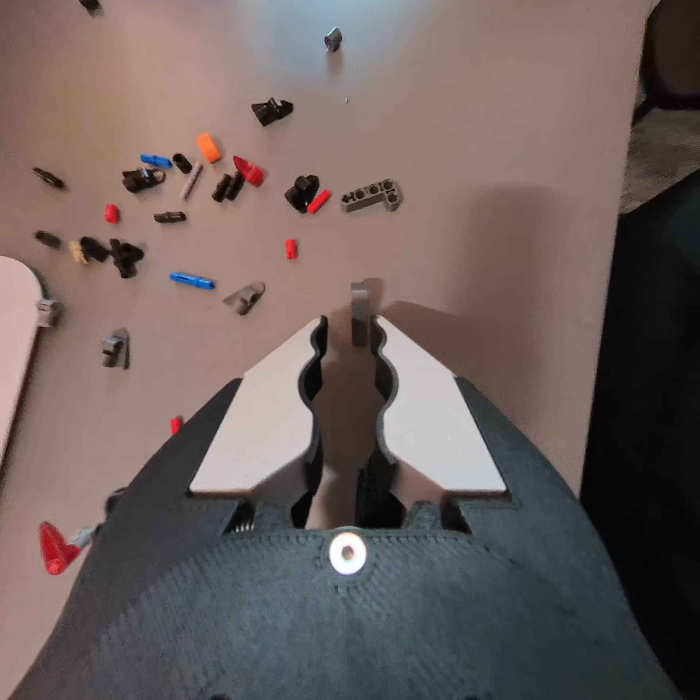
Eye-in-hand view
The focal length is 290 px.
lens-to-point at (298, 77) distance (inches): 7.0
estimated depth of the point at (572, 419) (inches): 5.9
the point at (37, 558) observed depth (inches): 6.2
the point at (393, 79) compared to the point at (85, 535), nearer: point at (85, 535)
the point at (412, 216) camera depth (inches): 6.5
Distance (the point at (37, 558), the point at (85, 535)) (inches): 2.3
